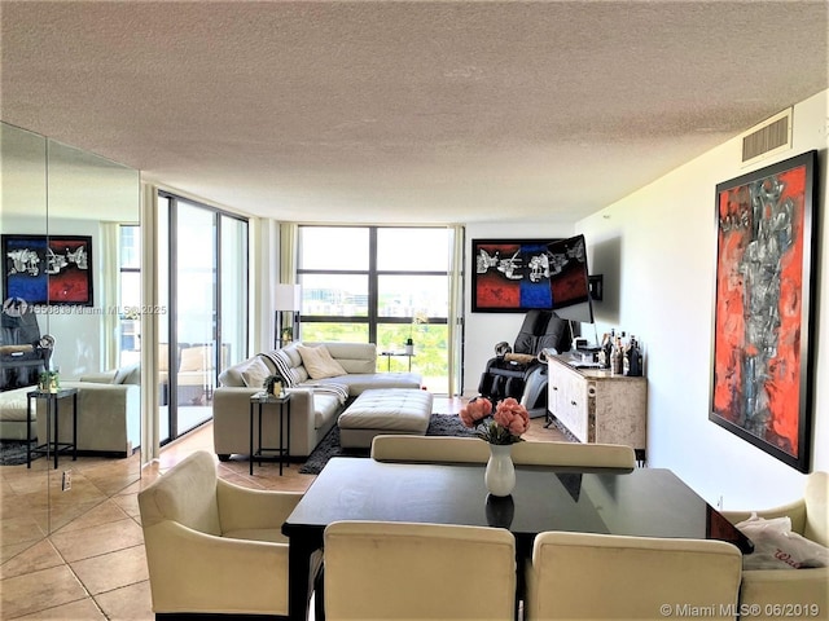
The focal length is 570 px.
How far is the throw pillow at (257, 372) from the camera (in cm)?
544.1
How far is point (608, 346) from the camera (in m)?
5.533
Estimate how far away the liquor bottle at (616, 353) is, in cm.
508.6
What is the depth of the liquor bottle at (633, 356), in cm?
488.7
